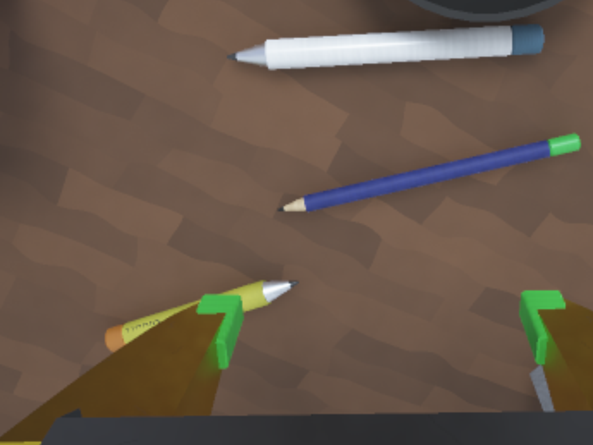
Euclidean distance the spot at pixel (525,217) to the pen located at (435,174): 5.3 cm.
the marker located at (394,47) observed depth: 25.7 cm.
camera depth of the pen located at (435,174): 28.5 cm.
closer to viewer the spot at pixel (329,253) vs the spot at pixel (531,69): The spot at pixel (531,69).
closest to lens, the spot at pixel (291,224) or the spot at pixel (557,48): The spot at pixel (557,48).
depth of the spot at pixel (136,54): 28.3 cm.
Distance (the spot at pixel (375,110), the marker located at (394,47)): 3.4 cm.
